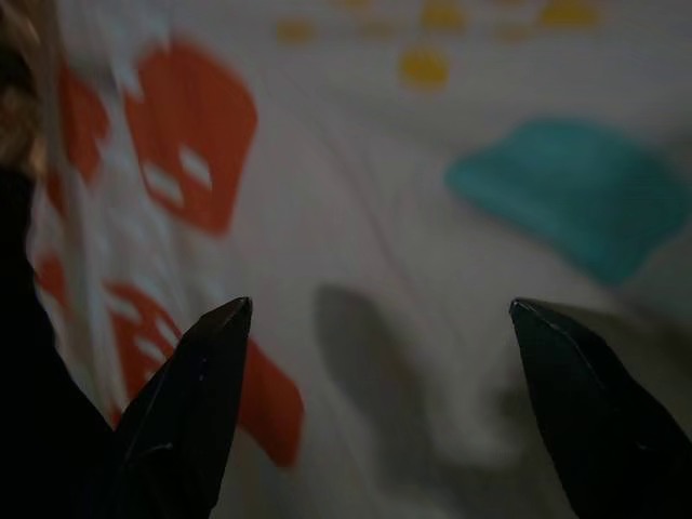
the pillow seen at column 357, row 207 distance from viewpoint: 14.1 cm
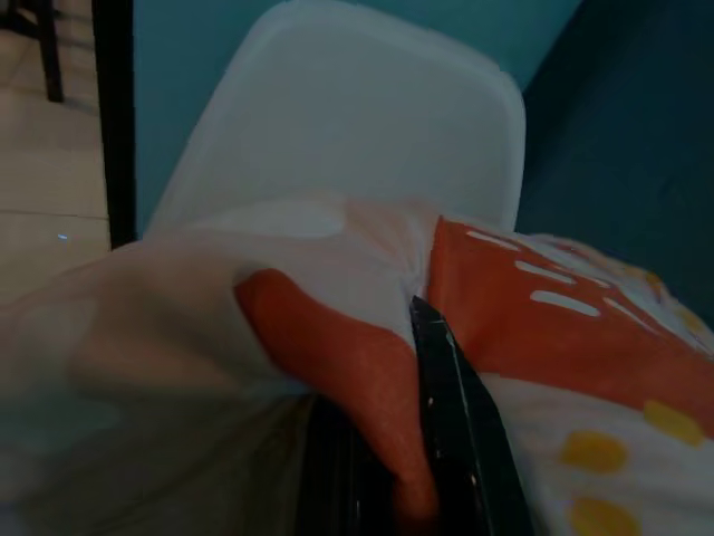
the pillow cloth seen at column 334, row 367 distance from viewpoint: 6.5 cm
